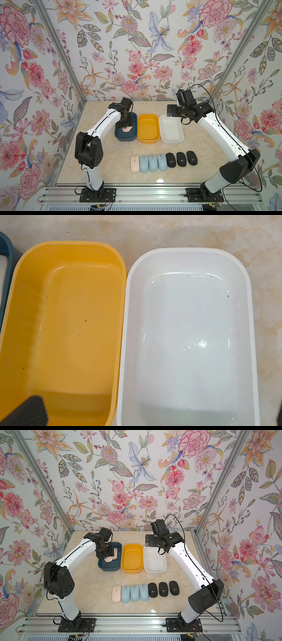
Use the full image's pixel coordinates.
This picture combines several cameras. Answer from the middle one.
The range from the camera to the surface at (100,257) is 38.3cm.
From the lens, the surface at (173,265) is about 36.5cm away.
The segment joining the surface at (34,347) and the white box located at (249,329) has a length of 31.4cm.
